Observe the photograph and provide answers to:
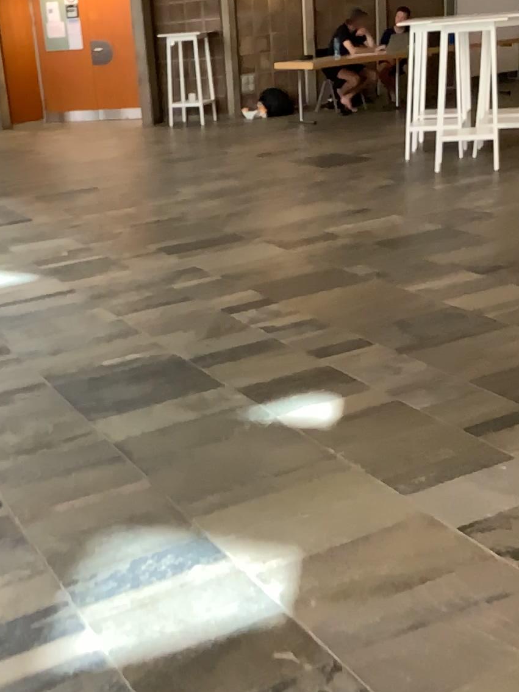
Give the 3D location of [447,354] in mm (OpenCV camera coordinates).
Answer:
(770, 33, 4081)

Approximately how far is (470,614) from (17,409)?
205cm

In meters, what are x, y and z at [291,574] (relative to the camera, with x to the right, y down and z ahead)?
(0.08, 0.60, 2.63)

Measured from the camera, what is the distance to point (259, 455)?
3.33 meters

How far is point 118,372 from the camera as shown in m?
4.12

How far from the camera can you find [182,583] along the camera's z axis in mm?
2612

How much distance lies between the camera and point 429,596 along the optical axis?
8.21 feet

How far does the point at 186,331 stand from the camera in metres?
4.55

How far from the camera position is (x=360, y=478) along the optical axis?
3130 mm

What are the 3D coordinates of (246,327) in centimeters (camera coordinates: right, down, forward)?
(-6, -9, 457)

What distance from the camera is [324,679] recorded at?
223 cm

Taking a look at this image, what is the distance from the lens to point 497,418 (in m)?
3.46

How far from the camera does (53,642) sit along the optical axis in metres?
2.39
